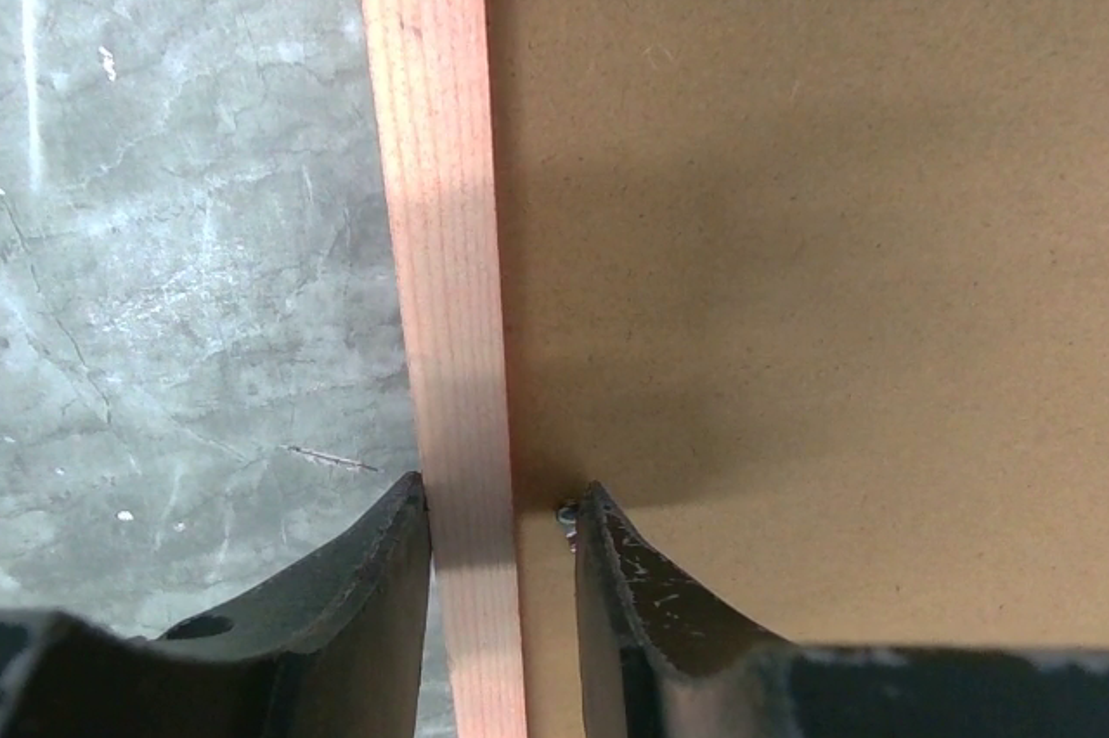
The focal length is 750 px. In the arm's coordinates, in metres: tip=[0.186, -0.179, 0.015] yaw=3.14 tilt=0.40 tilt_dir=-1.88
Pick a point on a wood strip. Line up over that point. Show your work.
Wood strip: pixel (421, 19)
Going straight down, the gripper lands at: (509, 492)
Offset right in the picture ≈ -0.012 m
Offset up in the picture ≈ 0.085 m
Picture right, in the arm's axes = (cos(yaw), sin(yaw)) = (cos(3.14), sin(3.14)) = (-1.000, 0.002)
Picture up, in the arm's axes = (-sin(yaw), cos(yaw)) = (-0.002, -1.000)
Move = offset right × picture right + offset up × picture up = -0.012 × (-1.000, 0.002) + 0.085 × (-0.002, -1.000) = (0.012, -0.085) m
New position = tip + move = (0.186, -0.179) + (0.012, -0.085) = (0.198, -0.264) m
Length of the move = √(0.012² + (-0.085)²) = 0.086 m
Already lined up (within 0.02 m)? 0.086 ≥ 0.02, so no
